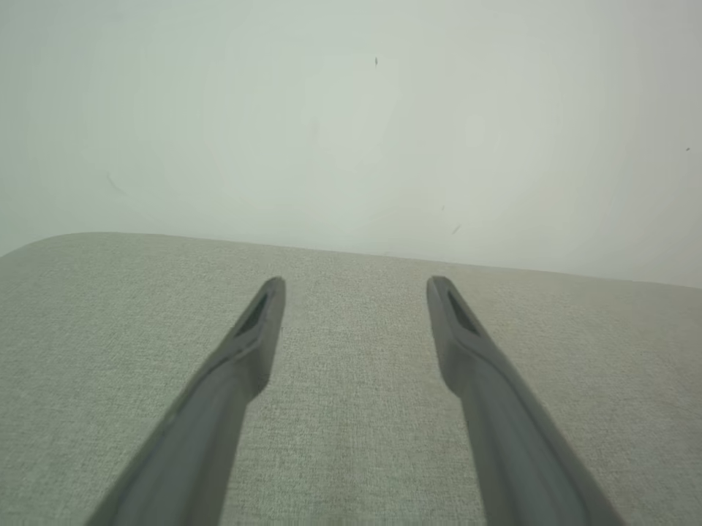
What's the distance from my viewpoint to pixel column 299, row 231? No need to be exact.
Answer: Roughly 0.64 m.
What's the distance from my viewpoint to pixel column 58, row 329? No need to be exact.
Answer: Roughly 0.28 m.
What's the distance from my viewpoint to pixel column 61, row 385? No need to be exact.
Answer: Roughly 0.23 m.
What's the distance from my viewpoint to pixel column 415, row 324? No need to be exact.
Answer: Roughly 0.33 m.
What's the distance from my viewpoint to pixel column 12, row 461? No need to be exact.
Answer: Roughly 0.19 m.
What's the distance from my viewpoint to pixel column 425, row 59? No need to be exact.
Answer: Roughly 0.53 m.
